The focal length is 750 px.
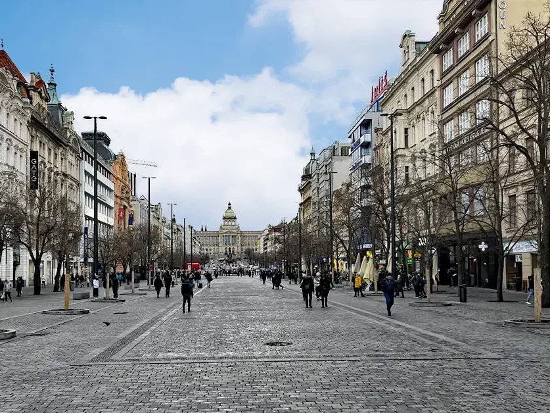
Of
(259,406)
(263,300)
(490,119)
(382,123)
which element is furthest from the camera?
(382,123)

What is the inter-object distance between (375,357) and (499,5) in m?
37.6

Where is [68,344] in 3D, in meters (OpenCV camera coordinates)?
(-4.57, 3.06, 16.32)

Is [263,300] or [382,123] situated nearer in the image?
[263,300]

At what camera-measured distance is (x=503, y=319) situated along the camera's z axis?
23105 millimetres

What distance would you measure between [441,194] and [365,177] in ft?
51.2

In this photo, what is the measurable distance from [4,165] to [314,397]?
2165 inches

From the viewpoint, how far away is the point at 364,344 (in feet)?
52.0

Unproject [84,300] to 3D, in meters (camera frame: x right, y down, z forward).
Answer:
(-10.28, 5.06, 39.88)

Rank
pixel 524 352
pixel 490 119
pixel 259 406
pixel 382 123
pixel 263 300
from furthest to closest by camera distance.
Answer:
pixel 382 123 → pixel 263 300 → pixel 490 119 → pixel 524 352 → pixel 259 406

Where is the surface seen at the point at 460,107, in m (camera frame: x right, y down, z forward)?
(12.59, -6.73, 51.25)

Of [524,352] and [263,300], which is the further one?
[263,300]

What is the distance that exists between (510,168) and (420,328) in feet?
60.0

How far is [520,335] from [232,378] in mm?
9189

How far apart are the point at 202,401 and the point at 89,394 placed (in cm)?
165

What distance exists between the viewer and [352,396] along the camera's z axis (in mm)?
9601

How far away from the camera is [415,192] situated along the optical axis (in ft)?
151

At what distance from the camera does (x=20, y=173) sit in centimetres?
6480

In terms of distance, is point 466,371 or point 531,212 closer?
point 466,371

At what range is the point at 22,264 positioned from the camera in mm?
67641

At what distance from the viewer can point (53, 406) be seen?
356 inches

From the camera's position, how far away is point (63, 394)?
990 centimetres

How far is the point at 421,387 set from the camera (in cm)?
1034
